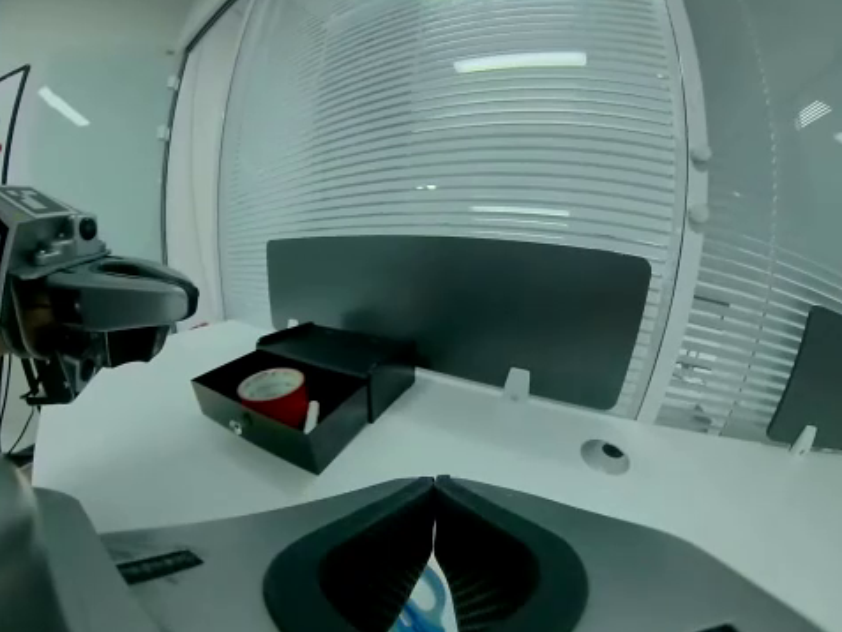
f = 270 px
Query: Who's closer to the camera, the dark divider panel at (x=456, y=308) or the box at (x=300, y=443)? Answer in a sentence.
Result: Measured from the camera, the closer of the dark divider panel at (x=456, y=308) and the box at (x=300, y=443) is the box.
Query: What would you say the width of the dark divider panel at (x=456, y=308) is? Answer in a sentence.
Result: Edge to edge, the dark divider panel at (x=456, y=308) spans 23.2 cm.
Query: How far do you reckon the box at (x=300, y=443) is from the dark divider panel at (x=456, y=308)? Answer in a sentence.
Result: From the box at (x=300, y=443) to the dark divider panel at (x=456, y=308) it is 29.9 cm.
